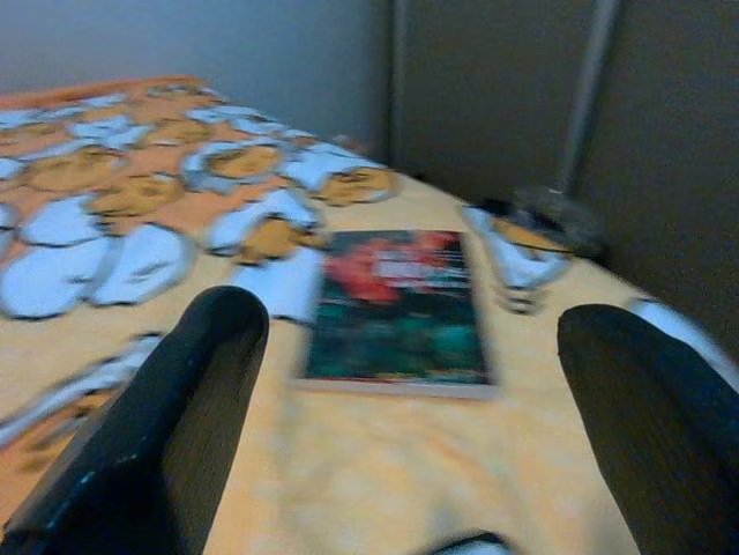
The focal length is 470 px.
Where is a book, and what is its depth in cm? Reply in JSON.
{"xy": [398, 303], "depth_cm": 39.1}
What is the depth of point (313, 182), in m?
0.605
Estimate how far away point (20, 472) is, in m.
0.271
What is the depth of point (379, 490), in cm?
26.8
